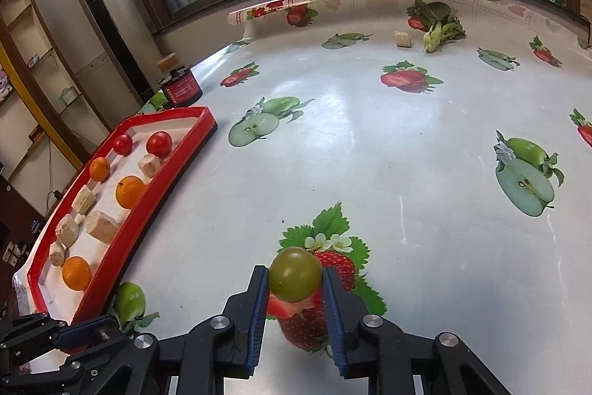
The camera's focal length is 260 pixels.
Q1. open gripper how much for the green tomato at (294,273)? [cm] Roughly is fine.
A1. 3 cm

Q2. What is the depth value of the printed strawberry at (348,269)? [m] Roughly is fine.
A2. 0.15 m

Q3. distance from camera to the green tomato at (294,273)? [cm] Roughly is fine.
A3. 11 cm

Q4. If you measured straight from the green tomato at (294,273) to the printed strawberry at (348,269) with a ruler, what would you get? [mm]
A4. 46 mm

